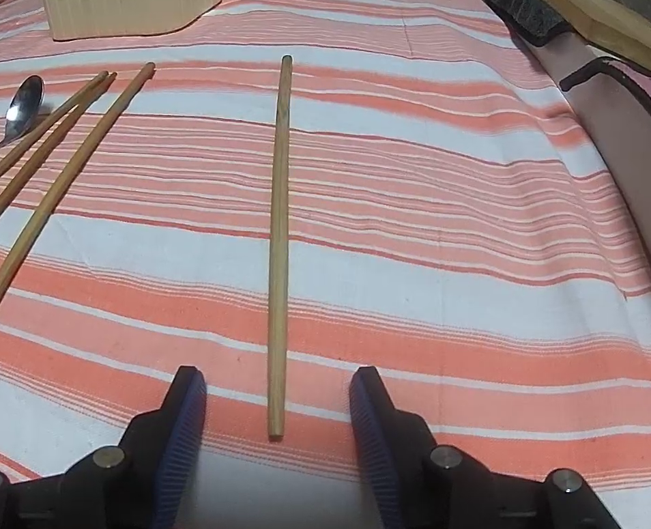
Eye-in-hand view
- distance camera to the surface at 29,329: 12.5 centimeters
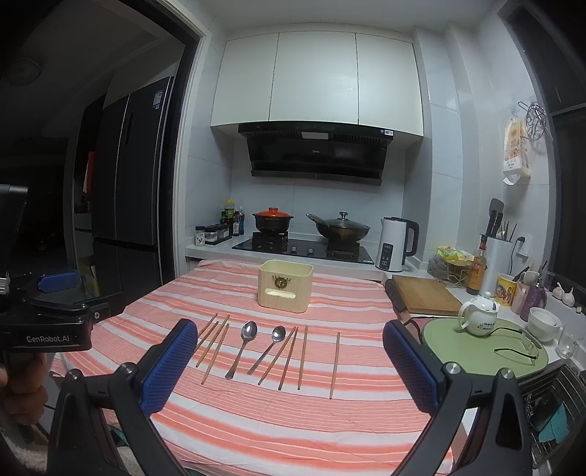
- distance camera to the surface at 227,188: 156.5 centimeters
